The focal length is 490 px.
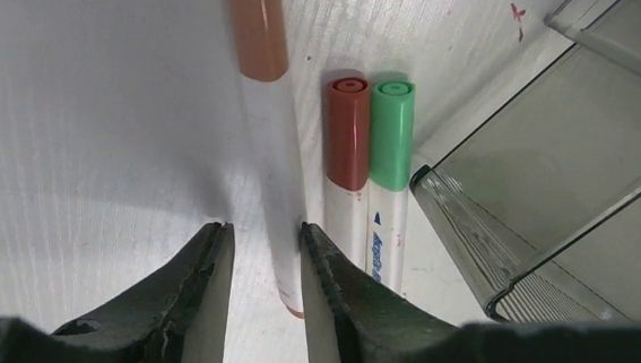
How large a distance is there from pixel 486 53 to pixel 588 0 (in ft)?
0.094

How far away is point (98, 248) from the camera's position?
0.150 metres

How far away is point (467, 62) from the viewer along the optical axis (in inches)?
5.57

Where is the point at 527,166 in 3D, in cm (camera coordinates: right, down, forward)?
(5.1, -0.4, 12.8)

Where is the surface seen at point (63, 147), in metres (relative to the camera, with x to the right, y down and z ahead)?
(-0.070, -0.009, 0.128)

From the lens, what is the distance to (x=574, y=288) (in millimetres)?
214

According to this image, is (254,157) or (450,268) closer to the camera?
(254,157)

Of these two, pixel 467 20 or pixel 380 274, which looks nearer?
pixel 467 20

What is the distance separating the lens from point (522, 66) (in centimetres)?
14.6

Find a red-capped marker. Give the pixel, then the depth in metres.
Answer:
(346, 150), 0.138 metres

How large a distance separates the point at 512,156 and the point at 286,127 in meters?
0.061

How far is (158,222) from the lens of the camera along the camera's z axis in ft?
0.490

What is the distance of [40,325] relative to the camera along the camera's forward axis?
0.164m

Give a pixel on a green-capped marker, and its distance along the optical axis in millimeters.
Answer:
(391, 150), 140 millimeters

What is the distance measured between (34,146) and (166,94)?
3.9 cm

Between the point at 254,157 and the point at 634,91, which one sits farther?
the point at 254,157

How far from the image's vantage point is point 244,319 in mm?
184

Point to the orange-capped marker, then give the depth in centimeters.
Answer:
(273, 122), 13.7 centimeters

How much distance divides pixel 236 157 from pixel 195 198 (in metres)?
0.019

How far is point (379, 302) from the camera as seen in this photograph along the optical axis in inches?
3.40
